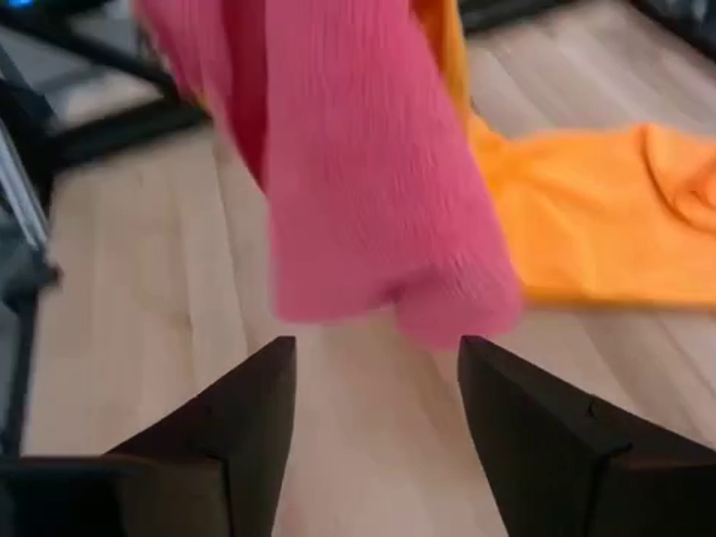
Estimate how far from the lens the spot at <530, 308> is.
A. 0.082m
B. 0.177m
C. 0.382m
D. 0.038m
C
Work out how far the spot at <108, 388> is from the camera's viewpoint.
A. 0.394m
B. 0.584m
A
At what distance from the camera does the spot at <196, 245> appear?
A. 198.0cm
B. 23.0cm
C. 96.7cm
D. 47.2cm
D
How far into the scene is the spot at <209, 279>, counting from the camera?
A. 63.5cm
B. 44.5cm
B
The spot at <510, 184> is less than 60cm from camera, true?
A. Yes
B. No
A
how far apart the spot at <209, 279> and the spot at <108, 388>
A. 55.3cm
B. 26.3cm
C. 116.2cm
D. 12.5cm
D
